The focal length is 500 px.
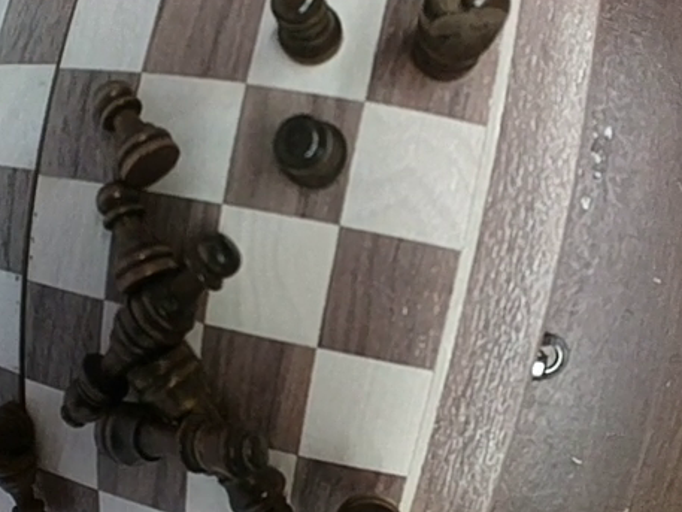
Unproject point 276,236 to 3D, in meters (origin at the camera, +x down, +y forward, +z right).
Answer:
(-0.005, 0.121, -0.016)

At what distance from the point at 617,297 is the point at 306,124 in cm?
10.9

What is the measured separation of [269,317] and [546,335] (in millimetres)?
82

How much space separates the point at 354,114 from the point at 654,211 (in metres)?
0.098

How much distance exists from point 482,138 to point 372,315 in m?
0.051

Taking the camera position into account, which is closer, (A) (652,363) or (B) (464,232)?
(B) (464,232)

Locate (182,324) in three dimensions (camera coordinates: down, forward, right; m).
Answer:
(0.015, 0.111, -0.036)

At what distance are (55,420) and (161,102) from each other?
98 mm

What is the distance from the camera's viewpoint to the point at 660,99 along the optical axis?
0.132 m

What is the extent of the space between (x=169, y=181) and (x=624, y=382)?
14.8 cm

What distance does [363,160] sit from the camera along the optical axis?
11.8 centimetres

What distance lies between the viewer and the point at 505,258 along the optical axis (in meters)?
0.117

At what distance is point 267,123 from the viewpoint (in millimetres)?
119

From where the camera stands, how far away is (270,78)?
11.8 centimetres

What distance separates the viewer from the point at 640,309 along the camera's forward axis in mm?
138

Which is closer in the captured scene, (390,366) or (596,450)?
(390,366)

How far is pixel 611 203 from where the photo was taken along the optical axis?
5.38 inches

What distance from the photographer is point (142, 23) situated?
0.119 metres

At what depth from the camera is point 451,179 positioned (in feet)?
0.383

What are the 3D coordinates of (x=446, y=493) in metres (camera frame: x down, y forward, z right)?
(0.064, 0.123, 0.028)
